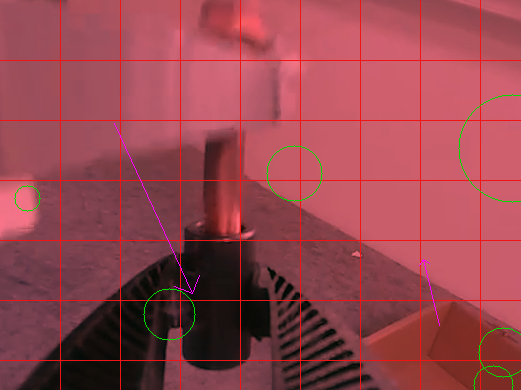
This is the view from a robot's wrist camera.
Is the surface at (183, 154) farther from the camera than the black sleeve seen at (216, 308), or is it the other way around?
The surface at (183, 154)
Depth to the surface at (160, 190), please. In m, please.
0.464 m
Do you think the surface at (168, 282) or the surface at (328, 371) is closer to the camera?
The surface at (328, 371)
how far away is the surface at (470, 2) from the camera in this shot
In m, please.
0.383 m
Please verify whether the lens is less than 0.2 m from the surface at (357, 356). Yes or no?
Yes
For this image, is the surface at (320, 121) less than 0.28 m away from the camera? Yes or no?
No
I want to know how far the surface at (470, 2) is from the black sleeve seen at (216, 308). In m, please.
0.373 m
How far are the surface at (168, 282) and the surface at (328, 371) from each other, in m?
0.044 m
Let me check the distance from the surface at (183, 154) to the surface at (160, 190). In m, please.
0.111 m
